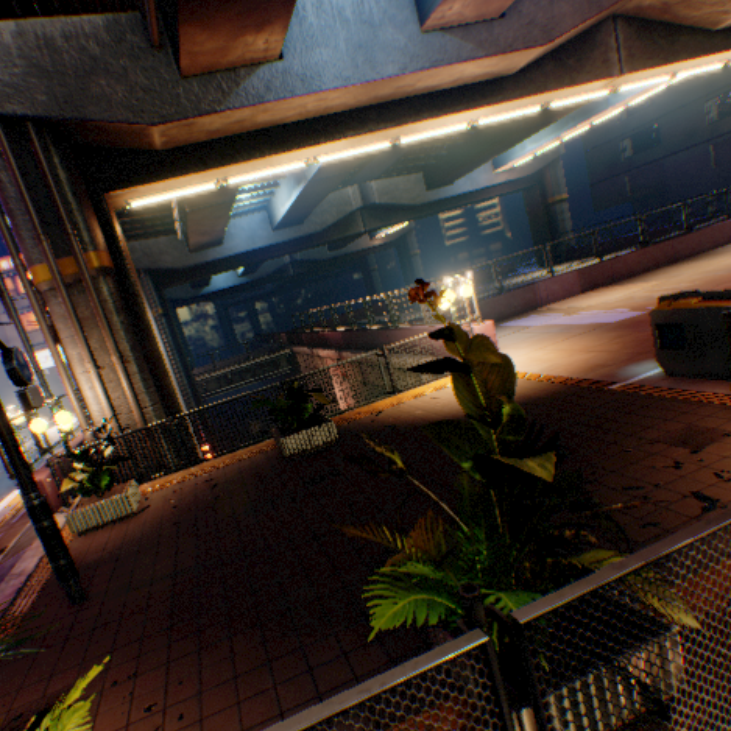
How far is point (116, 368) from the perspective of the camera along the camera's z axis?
10.6m

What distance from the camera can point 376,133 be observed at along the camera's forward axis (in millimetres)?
13177

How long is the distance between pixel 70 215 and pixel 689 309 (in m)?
11.2

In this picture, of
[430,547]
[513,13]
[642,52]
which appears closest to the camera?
[430,547]

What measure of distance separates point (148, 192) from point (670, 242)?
19986 millimetres

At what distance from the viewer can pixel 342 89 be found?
11.4 meters

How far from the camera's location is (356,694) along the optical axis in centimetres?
175

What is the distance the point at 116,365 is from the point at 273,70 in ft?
23.0

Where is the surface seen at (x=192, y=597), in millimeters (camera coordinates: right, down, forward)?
(-1891, 2536, 5106)

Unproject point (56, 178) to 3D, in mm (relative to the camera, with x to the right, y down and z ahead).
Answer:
(-6292, -3759, 10011)

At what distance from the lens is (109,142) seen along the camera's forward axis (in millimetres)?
10766

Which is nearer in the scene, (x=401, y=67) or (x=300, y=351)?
(x=401, y=67)

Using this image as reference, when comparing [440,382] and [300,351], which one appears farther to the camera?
[300,351]

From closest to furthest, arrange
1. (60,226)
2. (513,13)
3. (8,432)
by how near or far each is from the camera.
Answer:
(8,432)
(60,226)
(513,13)

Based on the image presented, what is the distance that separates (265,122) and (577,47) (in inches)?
362

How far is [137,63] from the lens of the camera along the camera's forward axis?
997cm

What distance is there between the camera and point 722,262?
18.3 metres

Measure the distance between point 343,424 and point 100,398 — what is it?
5248mm

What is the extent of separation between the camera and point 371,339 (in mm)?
20161

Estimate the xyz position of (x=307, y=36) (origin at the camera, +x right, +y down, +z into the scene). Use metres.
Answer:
(-1.27, -6.87, 11.05)

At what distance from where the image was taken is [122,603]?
534 centimetres

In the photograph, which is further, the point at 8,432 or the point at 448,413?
the point at 448,413

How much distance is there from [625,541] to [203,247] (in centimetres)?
3101
